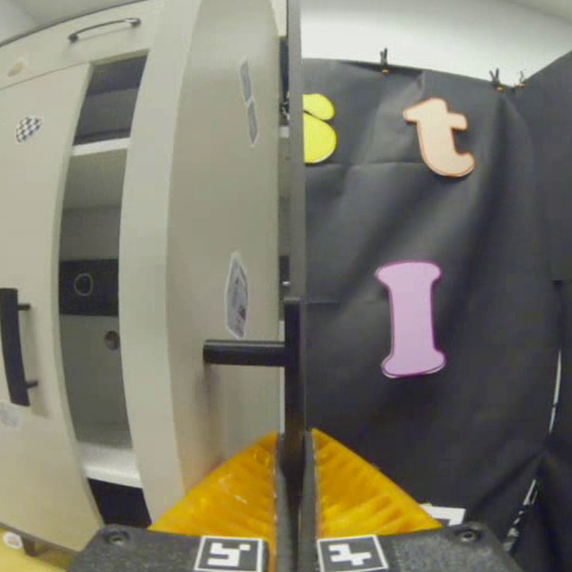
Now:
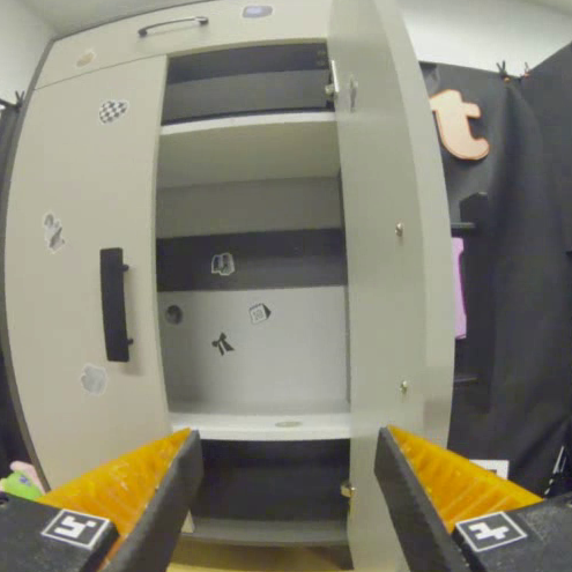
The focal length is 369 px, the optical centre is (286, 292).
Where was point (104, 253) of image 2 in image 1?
[2, 293]
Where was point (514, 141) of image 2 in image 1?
[503, 157]
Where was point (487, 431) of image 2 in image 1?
[451, 467]
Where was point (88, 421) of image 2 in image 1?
[8, 454]
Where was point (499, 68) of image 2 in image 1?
[492, 77]
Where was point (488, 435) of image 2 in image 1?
[452, 471]
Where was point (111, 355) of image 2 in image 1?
[13, 397]
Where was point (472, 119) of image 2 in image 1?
[457, 132]
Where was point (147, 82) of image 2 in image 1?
[67, 95]
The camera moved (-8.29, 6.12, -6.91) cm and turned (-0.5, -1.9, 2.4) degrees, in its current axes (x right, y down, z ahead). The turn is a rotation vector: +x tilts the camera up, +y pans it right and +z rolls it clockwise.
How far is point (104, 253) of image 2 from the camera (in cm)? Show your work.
Match in image 1: (2, 293)
Lens distortion: too large to triangulate
Depth ≈ 38.8 cm
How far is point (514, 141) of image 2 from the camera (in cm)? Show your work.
Match in image 1: (503, 157)
Lens distortion: too large to triangulate
Depth ≈ 89.7 cm
